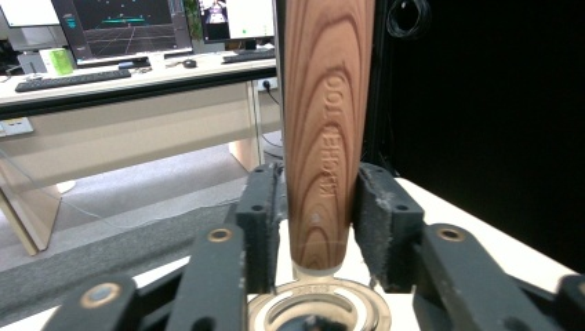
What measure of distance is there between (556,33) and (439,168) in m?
0.47

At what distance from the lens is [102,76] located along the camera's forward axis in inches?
55.60

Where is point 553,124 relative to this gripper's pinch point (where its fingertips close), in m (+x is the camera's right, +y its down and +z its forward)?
(0.638, -0.109, 0.622)

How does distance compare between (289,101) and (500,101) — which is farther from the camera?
(500,101)

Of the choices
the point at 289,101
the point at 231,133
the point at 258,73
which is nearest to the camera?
the point at 289,101

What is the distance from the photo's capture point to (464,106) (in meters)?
0.90

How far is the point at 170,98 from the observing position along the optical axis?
150.8 centimetres

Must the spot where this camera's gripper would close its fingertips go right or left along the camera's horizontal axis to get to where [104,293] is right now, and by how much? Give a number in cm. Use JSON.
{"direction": "left", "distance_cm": 4.6}

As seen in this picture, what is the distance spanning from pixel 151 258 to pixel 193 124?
710 mm

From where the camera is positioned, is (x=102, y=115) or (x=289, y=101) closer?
(x=289, y=101)

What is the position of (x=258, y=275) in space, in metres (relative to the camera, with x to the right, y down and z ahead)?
(-0.010, 0.031, 0.084)

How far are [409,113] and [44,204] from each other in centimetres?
191.7

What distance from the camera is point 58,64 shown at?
5.205 feet

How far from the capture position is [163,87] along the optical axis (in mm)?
1089

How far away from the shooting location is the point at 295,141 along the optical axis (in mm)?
92

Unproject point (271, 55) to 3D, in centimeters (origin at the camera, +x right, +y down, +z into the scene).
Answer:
(-13.0, -66.2, 180.0)

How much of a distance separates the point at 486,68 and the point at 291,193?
94.4 centimetres

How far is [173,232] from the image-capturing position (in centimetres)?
161.1

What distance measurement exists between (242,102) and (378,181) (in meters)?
1.67

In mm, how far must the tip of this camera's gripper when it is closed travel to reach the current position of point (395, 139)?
1077

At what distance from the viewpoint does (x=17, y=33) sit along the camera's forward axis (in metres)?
3.51

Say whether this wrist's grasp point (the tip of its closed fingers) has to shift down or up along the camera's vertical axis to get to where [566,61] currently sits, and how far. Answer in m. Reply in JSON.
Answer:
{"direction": "up", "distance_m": 0.249}

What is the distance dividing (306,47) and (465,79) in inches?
38.03

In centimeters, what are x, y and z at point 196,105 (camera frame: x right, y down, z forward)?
(-50.9, -32.0, 158.4)

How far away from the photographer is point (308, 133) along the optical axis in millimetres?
90

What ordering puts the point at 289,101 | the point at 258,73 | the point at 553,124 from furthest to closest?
the point at 258,73, the point at 553,124, the point at 289,101

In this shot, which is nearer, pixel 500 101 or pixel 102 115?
pixel 500 101
